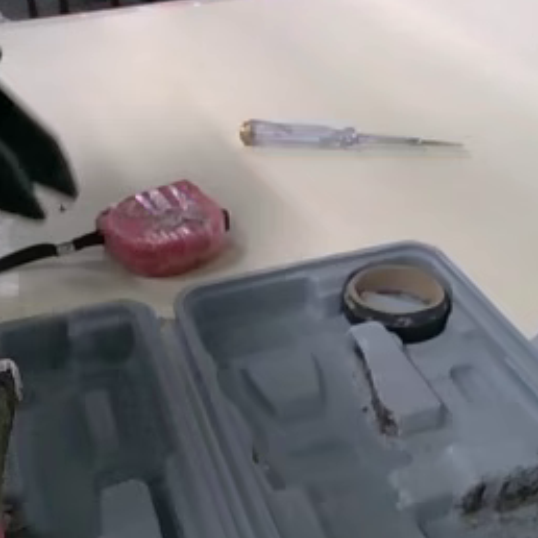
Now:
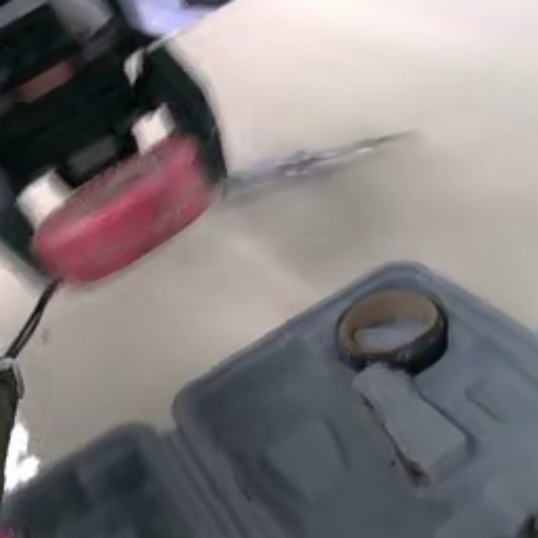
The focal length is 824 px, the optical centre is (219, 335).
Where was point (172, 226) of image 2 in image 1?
moved
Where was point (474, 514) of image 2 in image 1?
[432, 467]
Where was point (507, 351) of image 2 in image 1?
[500, 346]
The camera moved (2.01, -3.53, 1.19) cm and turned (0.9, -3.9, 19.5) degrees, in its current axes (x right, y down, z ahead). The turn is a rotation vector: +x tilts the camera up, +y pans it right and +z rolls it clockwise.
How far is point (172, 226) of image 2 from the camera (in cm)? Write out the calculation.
Same point in image 1: it moved, so can't triangulate
Estimated depth: about 23.9 cm
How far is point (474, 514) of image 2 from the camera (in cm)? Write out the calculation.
Same point in image 1: (432, 467)
Lens distortion: small
With the camera's turn undone = (432, 467) rotated by (-0.9, 3.9, -19.5) degrees = (528, 393)
Disparity in y = 393 - 514 = -121 px
Pixels from centre = 393 - 335 = 58 px
Depth = (focal length * move down - pixels from centre * move ahead) / disparity = (824 * (-3.53) - 58 * 1.19) / (-121) = (-2908.72 - 69.02) / (-121) = -2977.74 / (-121) = 24.6 cm
